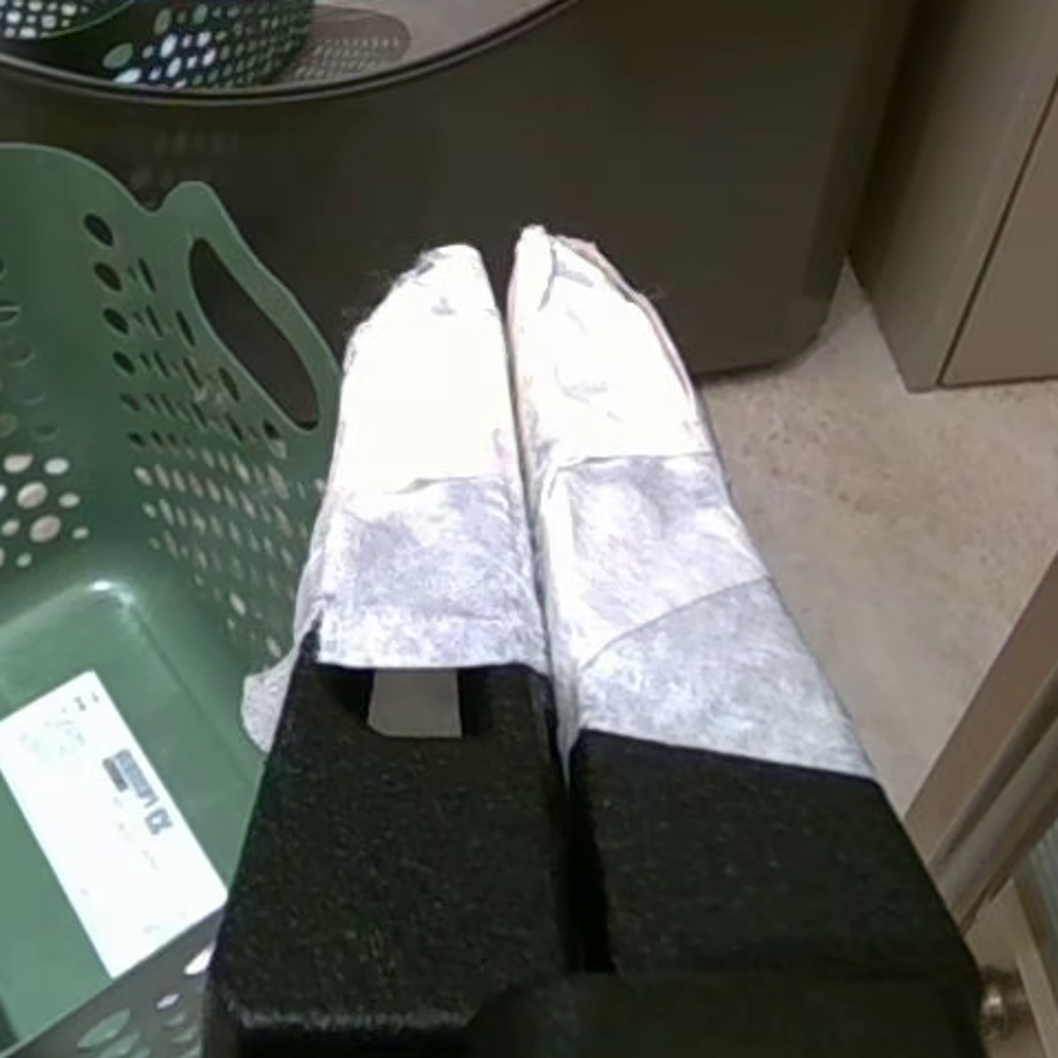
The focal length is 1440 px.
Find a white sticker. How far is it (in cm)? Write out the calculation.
Position in the image: (107, 822)
Endpoints: (46, 856), (161, 787)
Size in the image = √((161 − 46)² + (856 − 787)²) = 134 px
Actual size ≈ 6.7 cm
Depth = focal length × actual size / size in the image = 1440 × 6.7 / 134 = 72.0 cm
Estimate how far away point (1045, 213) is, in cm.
76.2
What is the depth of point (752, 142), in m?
0.736
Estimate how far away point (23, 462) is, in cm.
77.1
